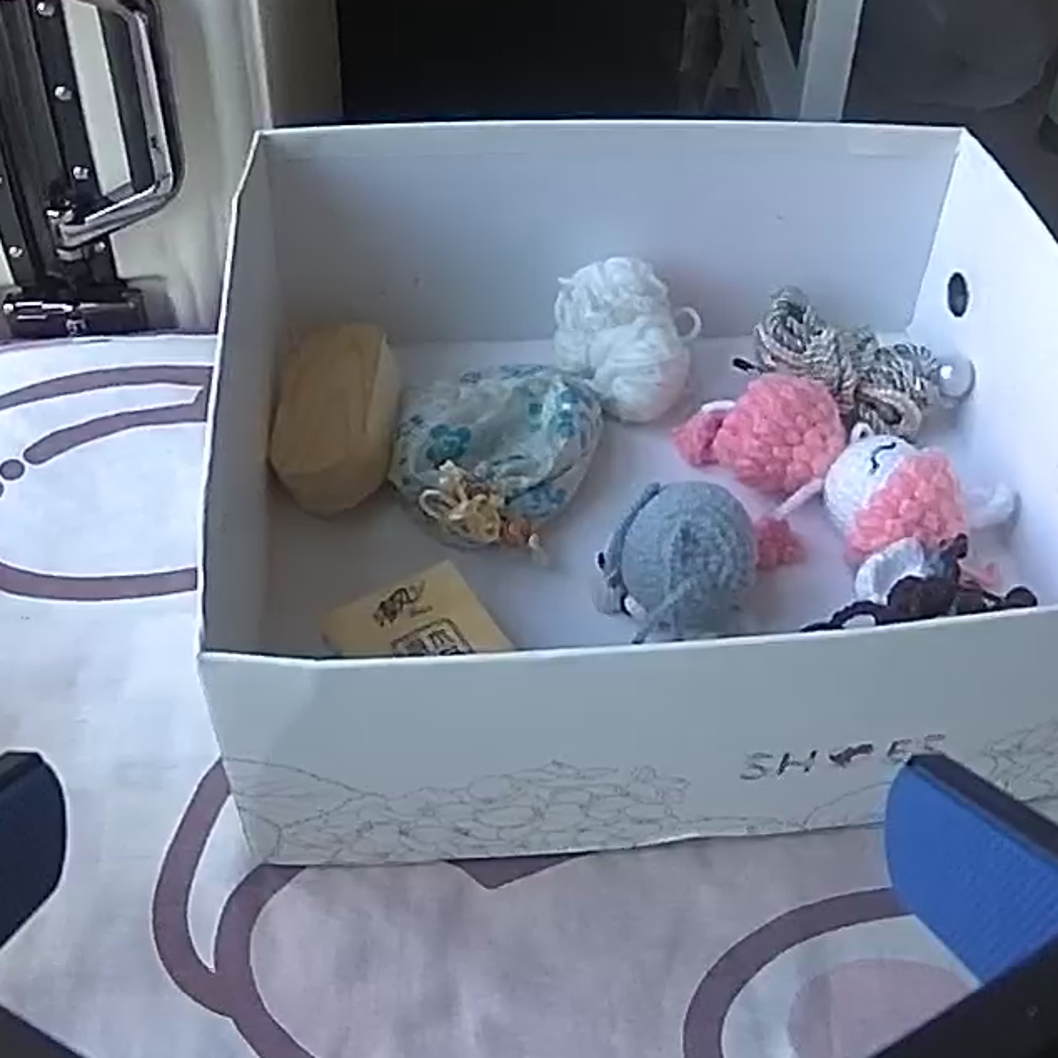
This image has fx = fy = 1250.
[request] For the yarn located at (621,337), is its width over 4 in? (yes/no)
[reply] No
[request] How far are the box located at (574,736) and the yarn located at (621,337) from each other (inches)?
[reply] 8.6 in
